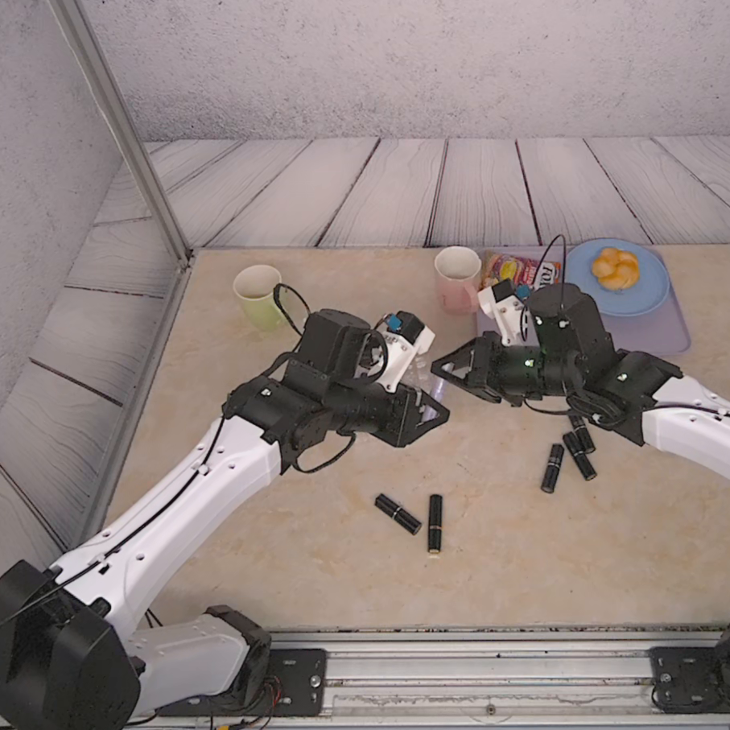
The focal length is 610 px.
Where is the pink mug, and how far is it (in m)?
(455, 268), 1.072 m
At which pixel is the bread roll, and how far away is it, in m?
(616, 270), 1.150 m
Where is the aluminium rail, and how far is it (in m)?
(414, 677), 0.761 m
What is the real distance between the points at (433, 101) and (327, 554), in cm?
72.6
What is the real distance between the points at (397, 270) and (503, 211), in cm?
24.0
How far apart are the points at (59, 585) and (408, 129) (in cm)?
83.9
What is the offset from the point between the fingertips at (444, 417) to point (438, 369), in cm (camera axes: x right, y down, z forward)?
-0.8, -6.1, -1.8
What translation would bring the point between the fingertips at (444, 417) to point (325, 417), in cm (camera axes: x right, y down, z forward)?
-11.9, -3.3, -16.5
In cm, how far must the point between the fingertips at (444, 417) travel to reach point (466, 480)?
21.1
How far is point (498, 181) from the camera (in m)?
1.15
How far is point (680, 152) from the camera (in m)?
1.10
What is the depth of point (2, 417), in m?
0.76
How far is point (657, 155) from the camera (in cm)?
110.7
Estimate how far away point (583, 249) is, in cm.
120.9
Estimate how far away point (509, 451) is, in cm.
95.1
